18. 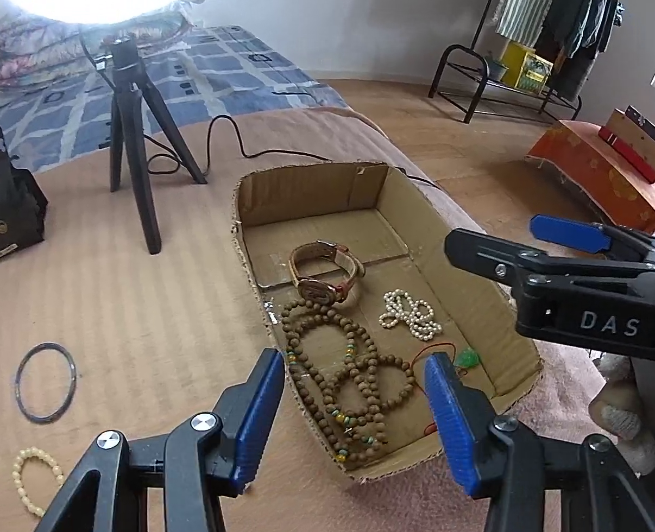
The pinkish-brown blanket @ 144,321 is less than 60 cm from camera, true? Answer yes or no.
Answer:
Yes
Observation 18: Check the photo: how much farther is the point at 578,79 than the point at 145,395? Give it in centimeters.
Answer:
133.3 cm
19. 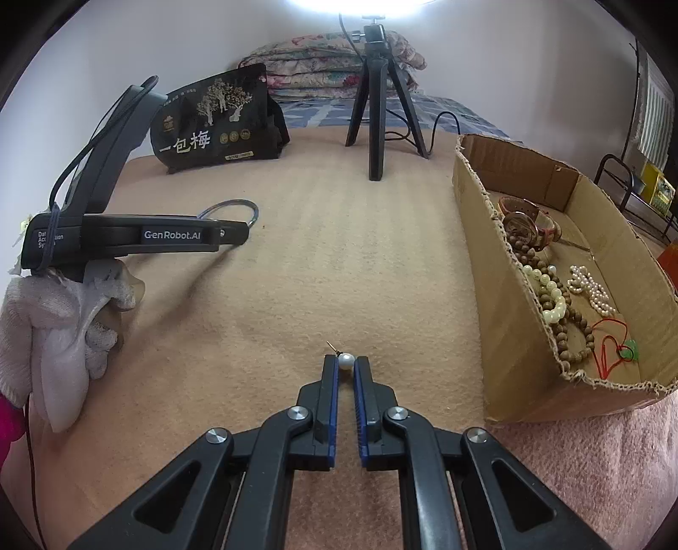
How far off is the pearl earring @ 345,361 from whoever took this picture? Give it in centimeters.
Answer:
12.3 cm
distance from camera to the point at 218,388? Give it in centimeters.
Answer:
12.0 cm
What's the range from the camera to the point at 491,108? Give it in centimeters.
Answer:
105.5 cm
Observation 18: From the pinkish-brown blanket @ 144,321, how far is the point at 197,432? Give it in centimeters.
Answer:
21.2 cm
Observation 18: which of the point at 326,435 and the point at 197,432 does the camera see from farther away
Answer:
The point at 326,435
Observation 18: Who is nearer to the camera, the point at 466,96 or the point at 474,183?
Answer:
The point at 474,183
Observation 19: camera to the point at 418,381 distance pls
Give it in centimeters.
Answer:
12.0 cm
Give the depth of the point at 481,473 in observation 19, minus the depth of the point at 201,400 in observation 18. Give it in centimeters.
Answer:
-16.8 cm
